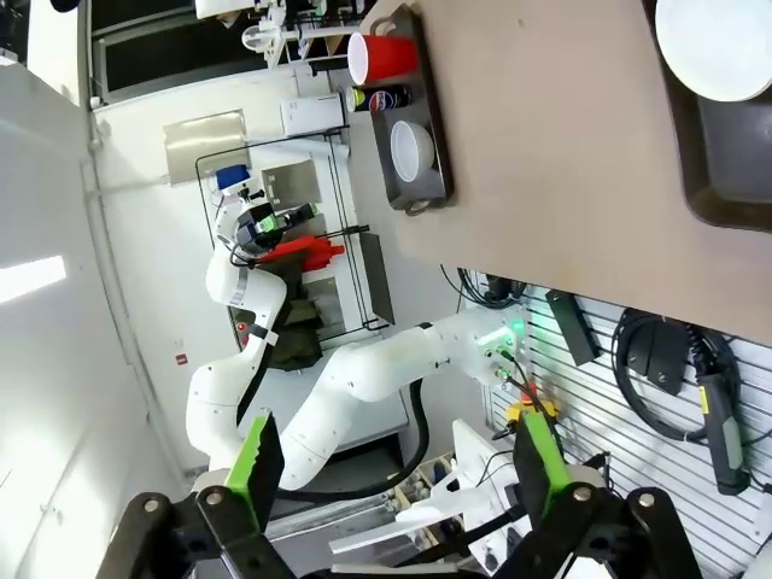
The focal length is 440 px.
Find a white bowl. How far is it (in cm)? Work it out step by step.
Position in the image: (411, 141)
Endpoints: (413, 123), (413, 180)
Apparent size = 180 - 123 = 57 px
Real size ≈ 10.2 cm
Distance = focal length * real size / apparent size = 440 * 10.2 / 57 = 78.7 cm
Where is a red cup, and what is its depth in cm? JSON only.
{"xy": [376, 57], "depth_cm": 67.3}
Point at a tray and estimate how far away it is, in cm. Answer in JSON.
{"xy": [427, 192], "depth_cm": 82.8}
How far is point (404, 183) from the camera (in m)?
0.910
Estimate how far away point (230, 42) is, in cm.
357.5
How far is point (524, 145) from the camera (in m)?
0.538
